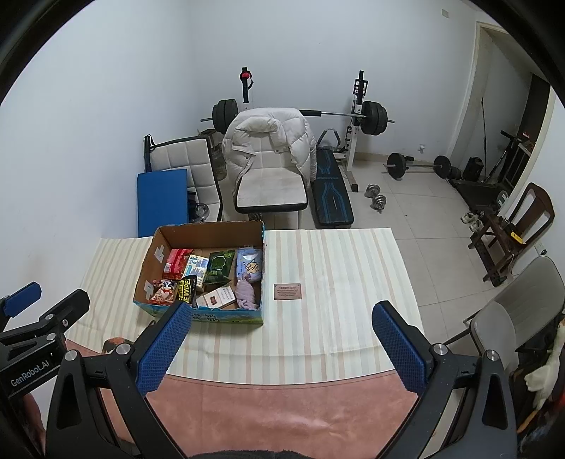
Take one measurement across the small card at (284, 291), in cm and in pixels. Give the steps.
True size ≈ 7.5 cm
Edge pixels: (273, 292), (301, 291)
Size in the image = √((301 - 273)² + (292 - 291)²) = 28 px
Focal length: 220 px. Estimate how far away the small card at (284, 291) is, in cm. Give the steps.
Distance from the camera = focal length · true size / size in the image = 220 · 7.5 / 28 = 58.9 cm
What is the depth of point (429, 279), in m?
1.32
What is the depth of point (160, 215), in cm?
102.0
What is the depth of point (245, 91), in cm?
147.5
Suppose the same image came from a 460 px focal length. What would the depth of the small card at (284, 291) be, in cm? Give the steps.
Distance from the camera = focal length · true size / size in the image = 460 · 7.5 / 28 = 123.2 cm
